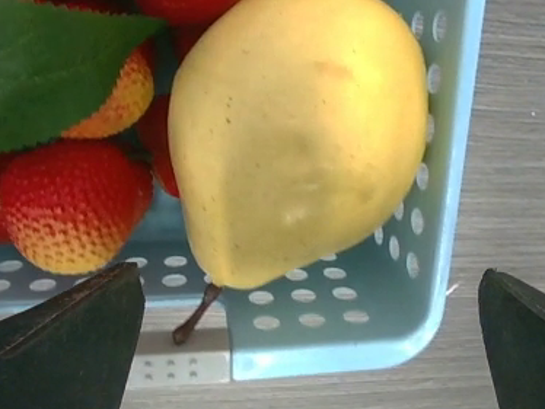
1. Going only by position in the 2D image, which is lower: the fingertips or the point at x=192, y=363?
the point at x=192, y=363
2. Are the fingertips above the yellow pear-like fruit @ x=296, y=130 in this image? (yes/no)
no
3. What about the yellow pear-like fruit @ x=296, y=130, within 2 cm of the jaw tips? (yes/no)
no
